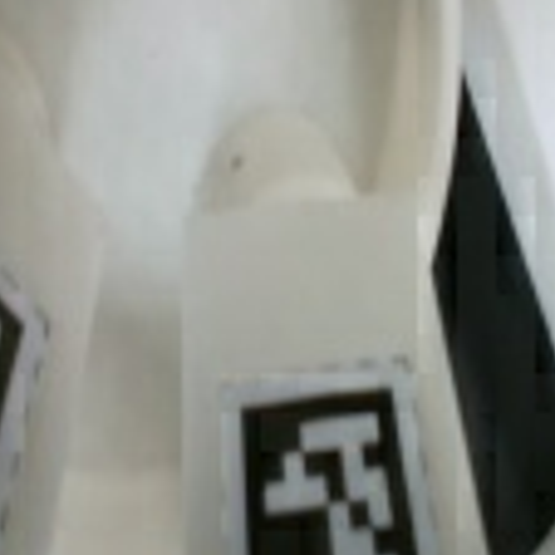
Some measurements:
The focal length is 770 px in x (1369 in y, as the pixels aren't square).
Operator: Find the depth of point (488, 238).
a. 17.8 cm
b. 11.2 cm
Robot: a. 17.8 cm
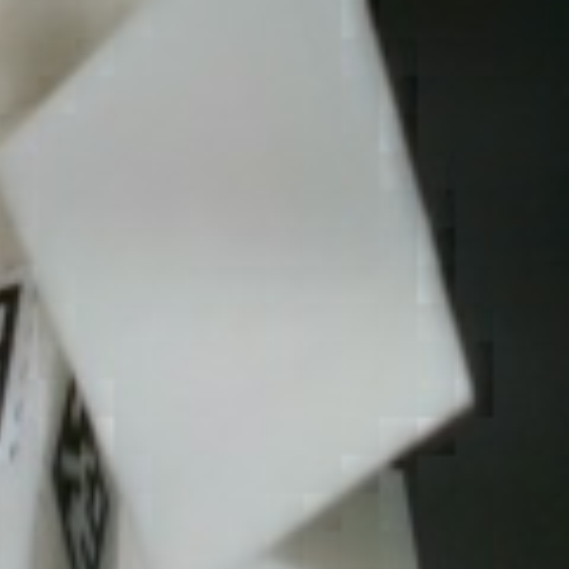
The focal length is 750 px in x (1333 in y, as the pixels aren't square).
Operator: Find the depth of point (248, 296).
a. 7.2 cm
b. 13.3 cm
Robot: a. 7.2 cm
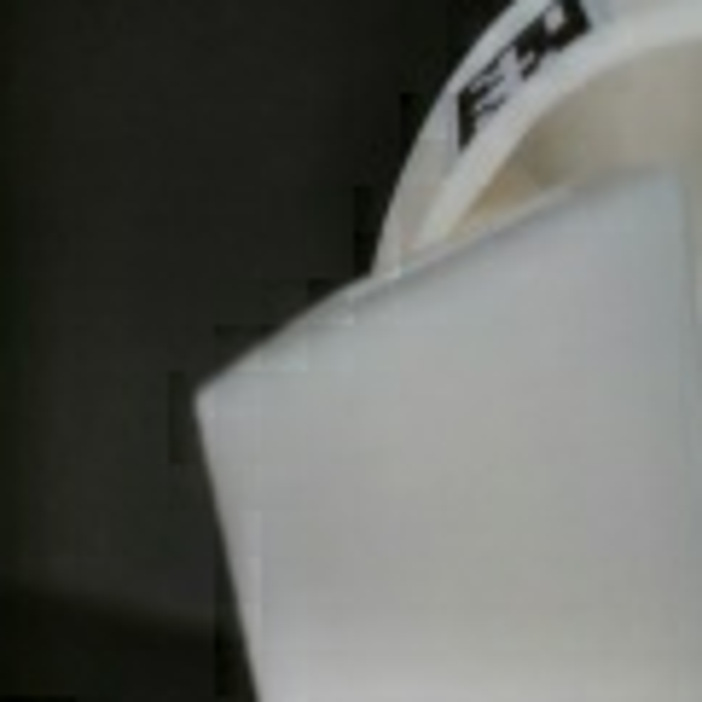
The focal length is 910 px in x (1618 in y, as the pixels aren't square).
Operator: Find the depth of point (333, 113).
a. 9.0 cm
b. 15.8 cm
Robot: b. 15.8 cm
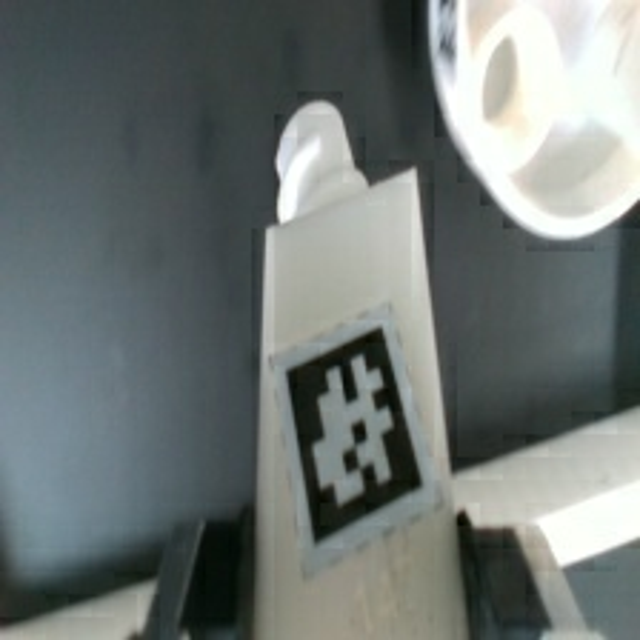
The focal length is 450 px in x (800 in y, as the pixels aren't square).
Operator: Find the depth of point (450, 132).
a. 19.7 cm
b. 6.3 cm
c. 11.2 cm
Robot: a. 19.7 cm
